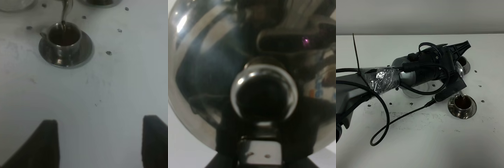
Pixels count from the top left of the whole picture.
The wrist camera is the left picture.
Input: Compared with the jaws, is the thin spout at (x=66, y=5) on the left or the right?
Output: left
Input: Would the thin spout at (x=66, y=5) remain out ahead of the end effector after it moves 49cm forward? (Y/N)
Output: N
